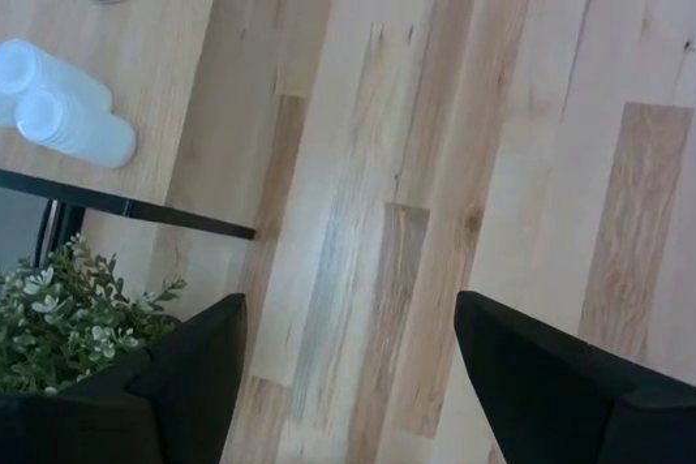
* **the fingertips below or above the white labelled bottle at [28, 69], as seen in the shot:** Below
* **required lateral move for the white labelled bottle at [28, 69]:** Left
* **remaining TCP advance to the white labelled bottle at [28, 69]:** 14.6 centimetres
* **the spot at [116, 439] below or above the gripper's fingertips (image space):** Below
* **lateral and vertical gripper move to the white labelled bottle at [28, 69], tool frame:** Left by 16.4 centimetres; up by 6.4 centimetres
